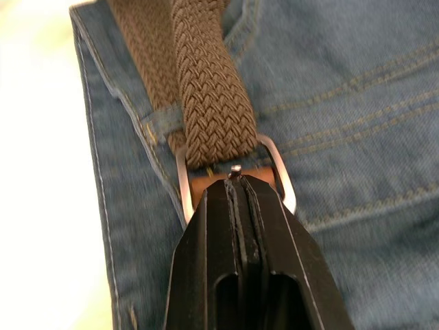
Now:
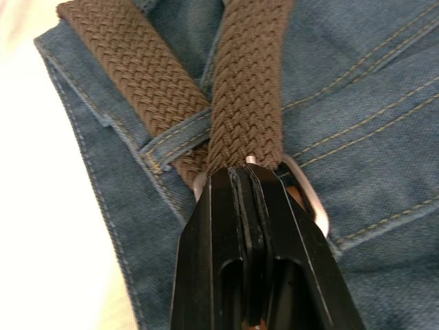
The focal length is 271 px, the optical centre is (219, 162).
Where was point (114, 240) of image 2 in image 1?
[105, 214]
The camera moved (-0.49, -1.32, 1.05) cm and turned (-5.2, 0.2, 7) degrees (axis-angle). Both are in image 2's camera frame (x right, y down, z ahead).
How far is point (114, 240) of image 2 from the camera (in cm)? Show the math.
In image 1: (105, 214)
Lens distortion: small
With the camera's turn undone = (105, 214) rotated by (5.2, -0.2, -7) degrees = (111, 202)
Shift in y = 202 − 240 = -38 px
Pixels from centre = 202 − 162 = 40 px
Depth = (focal length × move down − pixels from centre × move ahead) ÷ shift = (271 × (-1.32) − 40 × 1.05) ÷ (-38) = (-357.72 − 42) ÷ (-38) = -399.72 ÷ (-38) = 10.5 cm
